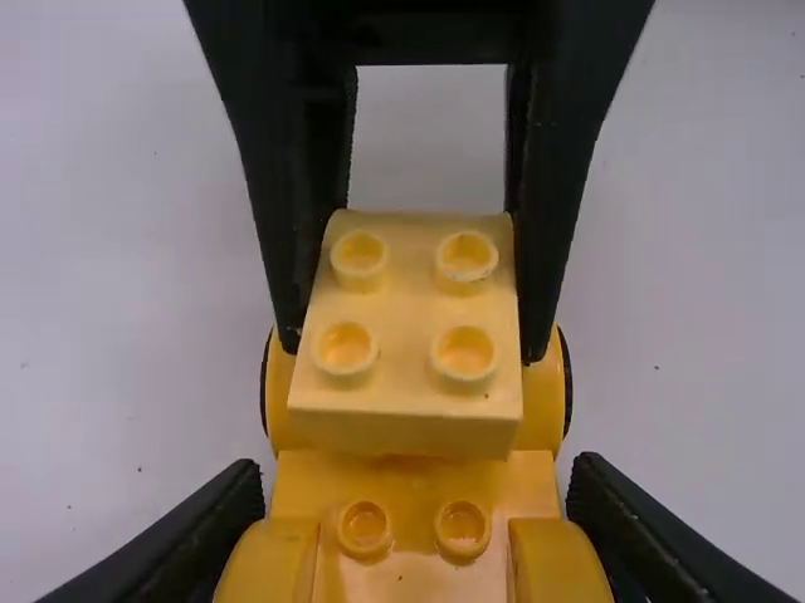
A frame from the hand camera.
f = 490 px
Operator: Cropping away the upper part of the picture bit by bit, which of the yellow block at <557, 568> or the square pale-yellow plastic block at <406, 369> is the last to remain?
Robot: The yellow block.
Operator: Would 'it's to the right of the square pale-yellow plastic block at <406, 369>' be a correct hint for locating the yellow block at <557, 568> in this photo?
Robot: Yes.
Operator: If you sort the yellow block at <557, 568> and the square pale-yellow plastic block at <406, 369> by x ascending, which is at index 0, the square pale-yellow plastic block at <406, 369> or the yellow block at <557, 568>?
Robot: The square pale-yellow plastic block.
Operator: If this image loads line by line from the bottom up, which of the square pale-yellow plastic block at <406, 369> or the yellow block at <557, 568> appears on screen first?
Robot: The yellow block.
